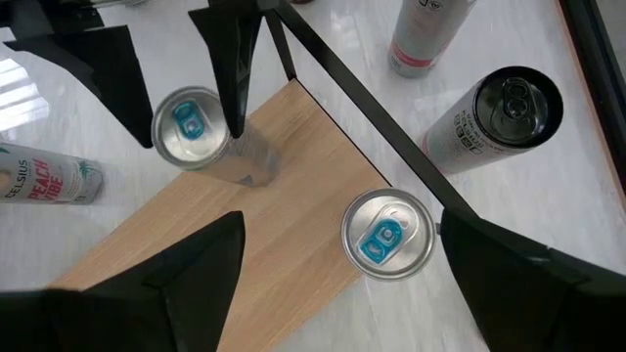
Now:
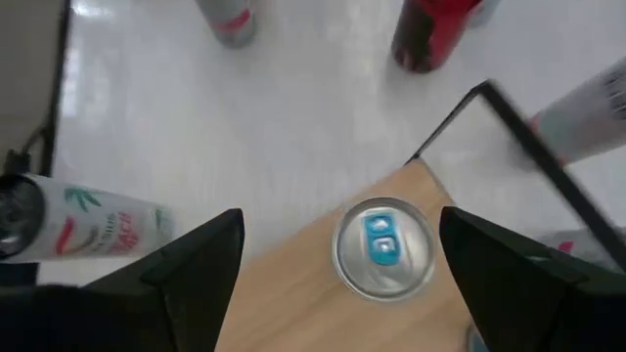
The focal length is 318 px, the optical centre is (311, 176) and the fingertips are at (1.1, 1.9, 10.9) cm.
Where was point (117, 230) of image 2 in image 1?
[33, 175]
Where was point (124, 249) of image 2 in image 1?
[48, 193]
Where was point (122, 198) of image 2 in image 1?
[36, 150]
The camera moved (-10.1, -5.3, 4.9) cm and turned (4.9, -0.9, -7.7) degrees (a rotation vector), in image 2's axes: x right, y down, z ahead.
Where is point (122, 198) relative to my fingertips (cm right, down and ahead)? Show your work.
Same point in image 1: (36, 150)
Lens distortion: small
Without the rotation = (36, 150) rotated by (-4.9, 0.9, 7.7) degrees = (51, 142)
Disparity in x = 51 - 122 = -71 px
Pixels from centre = 51 - 311 = -260 px
Depth = (focal length * move right - pixels from centre * move ahead) / disparity = (318 * (-10.1) - (-260) * 4.9) / (-71) = (-3211.8 - (-1274)) / (-71) = -1937.8 / (-71) = 27.3 cm
Right of the camera ≈ -16.4 cm
Down from the camera ≈ 1.9 cm
From the fingertips = (right, down, depth) - fingertips = (-16.4, 1.9, 27.3) - (1.1, 1.9, 10.9) = (-17.5, 0.0, 16.4) cm
Would the fingertips close on that exact spot? no
